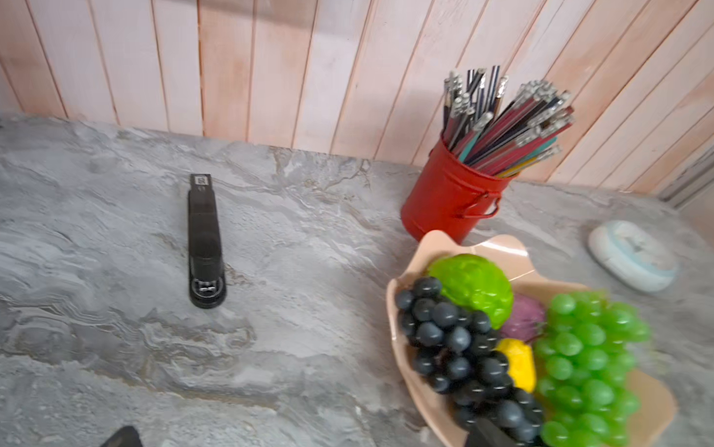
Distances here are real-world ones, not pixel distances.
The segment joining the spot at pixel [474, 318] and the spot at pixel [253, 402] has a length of 19.8 cm.
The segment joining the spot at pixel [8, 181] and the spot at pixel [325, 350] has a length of 39.3 cm.
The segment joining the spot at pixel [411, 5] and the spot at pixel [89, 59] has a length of 41.0 cm.
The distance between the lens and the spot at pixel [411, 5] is 44.6 cm.
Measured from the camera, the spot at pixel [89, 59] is 38.5 cm away.
